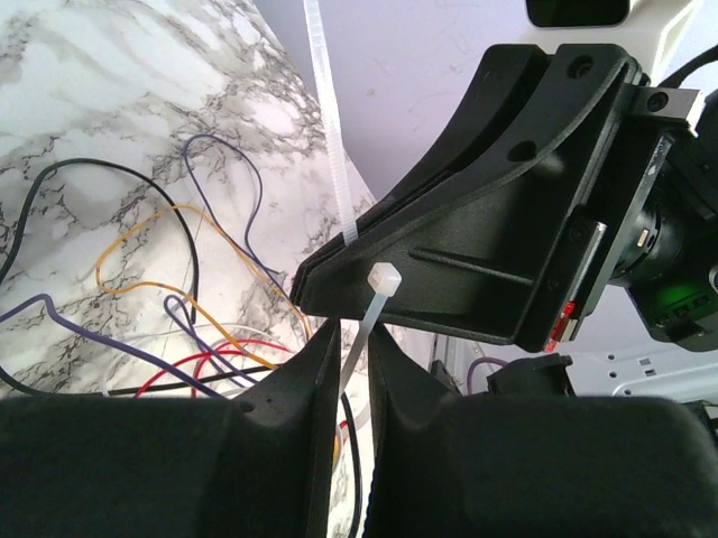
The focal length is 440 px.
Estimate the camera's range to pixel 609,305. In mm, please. About 706 mm
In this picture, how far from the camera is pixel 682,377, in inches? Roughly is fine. About 15 in
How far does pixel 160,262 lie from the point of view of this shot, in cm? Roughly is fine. About 26 cm
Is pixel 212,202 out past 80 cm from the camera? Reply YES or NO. NO
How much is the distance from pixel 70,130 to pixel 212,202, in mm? About 100 mm
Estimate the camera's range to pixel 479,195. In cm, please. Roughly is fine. About 13 cm
